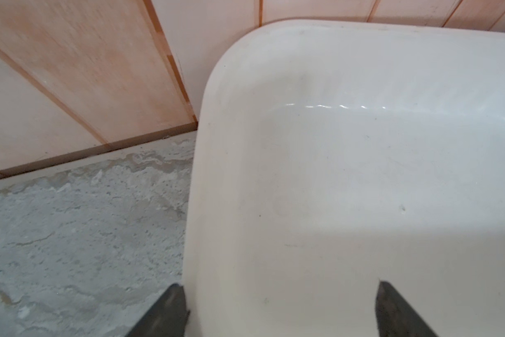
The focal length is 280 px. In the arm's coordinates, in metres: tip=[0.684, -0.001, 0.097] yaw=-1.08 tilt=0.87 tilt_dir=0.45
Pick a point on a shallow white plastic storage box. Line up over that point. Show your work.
Shallow white plastic storage box: pixel (331, 35)
Going straight down, the gripper lands at: (278, 287)
Offset right in the image ≈ 0.025 m
Offset up in the image ≈ 0.118 m
Image right, in the arm's axes = (cos(yaw), sin(yaw)) = (cos(-1.08), sin(-1.08)) = (0.471, -0.882)
Image up, in the arm's axes = (-sin(yaw), cos(yaw)) = (0.882, 0.471)
Move = offset right × image right + offset up × image up = 0.025 × (0.471, -0.882) + 0.118 × (0.882, 0.471) = (0.116, 0.034) m
Target = tip + move = (0.684, -0.001) + (0.116, 0.034) = (0.800, 0.033) m
Distance to move = √(0.116² + 0.034²) = 0.121 m
Lined up before moving (within 0.02 m)? 0.121 ≥ 0.02, so no
